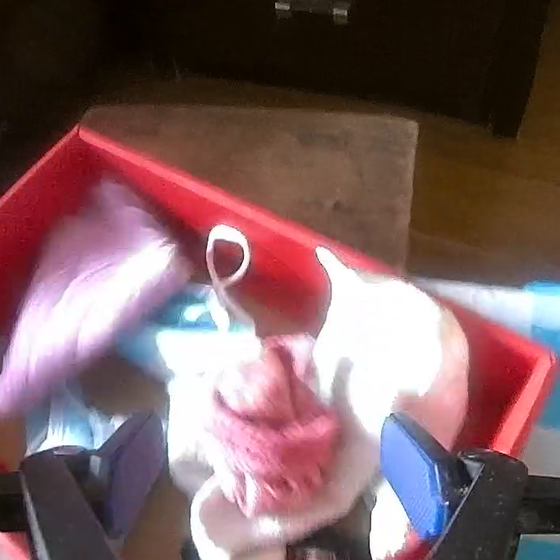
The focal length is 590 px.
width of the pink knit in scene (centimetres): 4.7
